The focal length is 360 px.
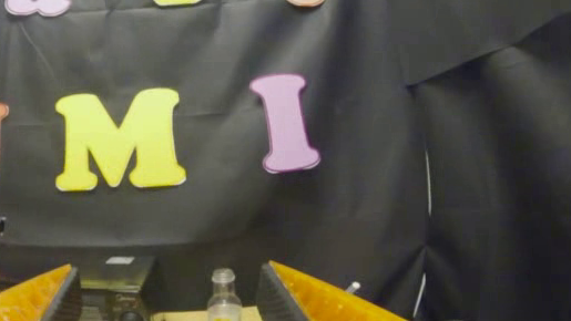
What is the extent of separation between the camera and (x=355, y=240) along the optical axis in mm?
1016

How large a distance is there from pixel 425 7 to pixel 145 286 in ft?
3.504

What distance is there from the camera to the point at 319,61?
1.028 meters

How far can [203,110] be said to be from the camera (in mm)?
946

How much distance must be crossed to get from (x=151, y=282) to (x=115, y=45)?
754mm

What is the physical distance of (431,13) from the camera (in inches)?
35.55

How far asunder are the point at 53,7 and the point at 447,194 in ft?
4.434

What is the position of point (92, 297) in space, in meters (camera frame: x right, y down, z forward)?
(-0.285, 0.260, 0.466)

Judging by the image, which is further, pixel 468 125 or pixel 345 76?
pixel 345 76

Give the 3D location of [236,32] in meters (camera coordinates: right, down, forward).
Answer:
(-0.128, -0.432, 0.992)

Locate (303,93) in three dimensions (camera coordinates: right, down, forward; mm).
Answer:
(57, -215, 1014)

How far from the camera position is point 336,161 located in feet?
3.363

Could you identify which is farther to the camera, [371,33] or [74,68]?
[371,33]

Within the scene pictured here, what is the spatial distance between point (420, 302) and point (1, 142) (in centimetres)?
143.0

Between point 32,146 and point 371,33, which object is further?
point 371,33

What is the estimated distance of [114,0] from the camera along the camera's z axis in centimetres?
90.2

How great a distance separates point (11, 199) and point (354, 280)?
1030mm

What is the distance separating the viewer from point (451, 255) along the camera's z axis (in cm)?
93.9

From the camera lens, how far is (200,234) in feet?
2.969

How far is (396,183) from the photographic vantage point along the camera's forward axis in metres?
1.049

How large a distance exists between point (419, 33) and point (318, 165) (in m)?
0.548
